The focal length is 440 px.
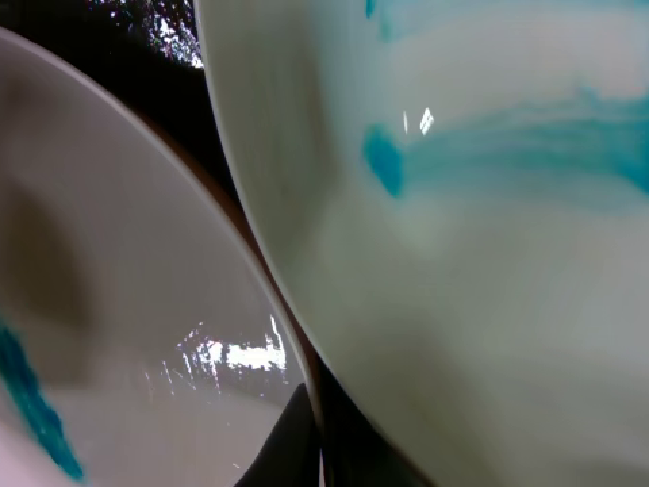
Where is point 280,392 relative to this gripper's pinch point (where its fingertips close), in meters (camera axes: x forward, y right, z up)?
(0.006, -0.010, 0.000)

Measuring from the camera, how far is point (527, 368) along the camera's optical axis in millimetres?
81

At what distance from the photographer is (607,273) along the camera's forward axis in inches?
2.87

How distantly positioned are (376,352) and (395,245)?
2.2cm

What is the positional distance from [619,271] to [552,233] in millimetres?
13

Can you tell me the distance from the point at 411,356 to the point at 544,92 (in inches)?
2.06

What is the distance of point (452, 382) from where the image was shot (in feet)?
0.279

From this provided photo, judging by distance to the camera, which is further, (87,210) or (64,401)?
(64,401)

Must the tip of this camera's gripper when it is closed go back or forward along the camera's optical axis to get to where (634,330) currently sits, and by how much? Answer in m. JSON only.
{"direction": "back", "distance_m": 0.021}

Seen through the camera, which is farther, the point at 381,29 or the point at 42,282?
the point at 42,282

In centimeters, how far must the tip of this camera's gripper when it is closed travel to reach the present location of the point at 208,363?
3.1

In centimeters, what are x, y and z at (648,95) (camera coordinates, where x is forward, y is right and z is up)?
(6.4, 4.8, 2.2)

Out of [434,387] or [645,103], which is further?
[434,387]

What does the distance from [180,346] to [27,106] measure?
6.9 cm

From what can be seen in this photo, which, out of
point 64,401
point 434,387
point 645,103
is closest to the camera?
point 645,103

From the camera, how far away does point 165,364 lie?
11.3 centimetres

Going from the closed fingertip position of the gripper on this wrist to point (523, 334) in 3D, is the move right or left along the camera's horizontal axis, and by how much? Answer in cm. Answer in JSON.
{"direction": "right", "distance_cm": 3.6}

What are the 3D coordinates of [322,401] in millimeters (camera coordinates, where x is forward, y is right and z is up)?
(85, 0, -30)

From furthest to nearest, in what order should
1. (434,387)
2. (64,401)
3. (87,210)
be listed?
(64,401) → (87,210) → (434,387)

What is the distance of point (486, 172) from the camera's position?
0.074 metres

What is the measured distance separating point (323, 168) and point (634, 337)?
0.203 feet

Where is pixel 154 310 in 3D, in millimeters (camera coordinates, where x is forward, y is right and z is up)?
(109, -42, -17)

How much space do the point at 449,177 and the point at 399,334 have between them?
3.2cm

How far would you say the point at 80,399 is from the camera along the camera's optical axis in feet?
0.420

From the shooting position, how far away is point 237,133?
85 mm

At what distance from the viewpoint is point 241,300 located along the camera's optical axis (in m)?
0.097

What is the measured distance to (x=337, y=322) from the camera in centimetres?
8.9
